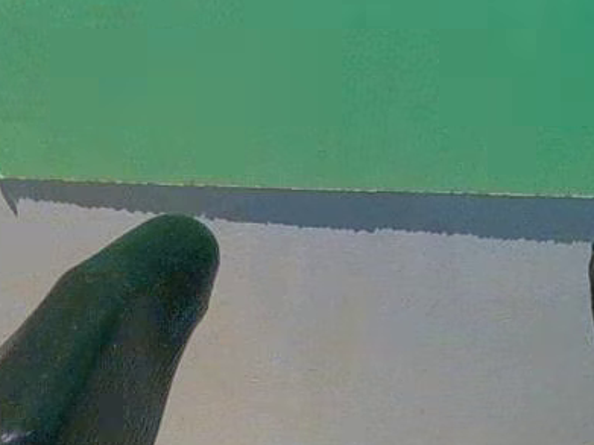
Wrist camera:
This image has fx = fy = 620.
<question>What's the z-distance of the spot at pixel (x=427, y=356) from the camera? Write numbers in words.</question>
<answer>Thirty-one centimetres</answer>
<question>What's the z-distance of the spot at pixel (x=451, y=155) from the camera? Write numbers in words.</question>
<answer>Twenty-two centimetres</answer>
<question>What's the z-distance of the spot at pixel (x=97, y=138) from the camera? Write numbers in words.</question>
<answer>Twenty-two centimetres</answer>
